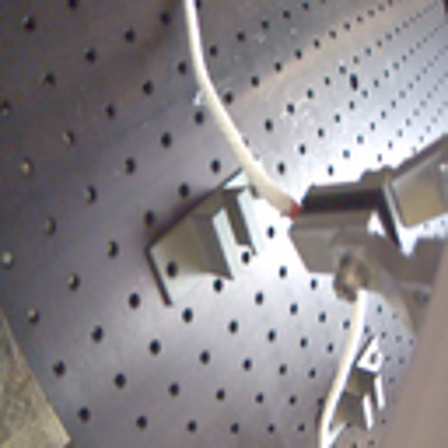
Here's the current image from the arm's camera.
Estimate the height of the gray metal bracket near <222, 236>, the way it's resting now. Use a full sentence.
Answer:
In this pose, the height of the gray metal bracket near <222, 236> is 0.030 meters.
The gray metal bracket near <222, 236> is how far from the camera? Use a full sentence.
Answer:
The gray metal bracket near <222, 236> has a depth from the camera of 0.198 meters.
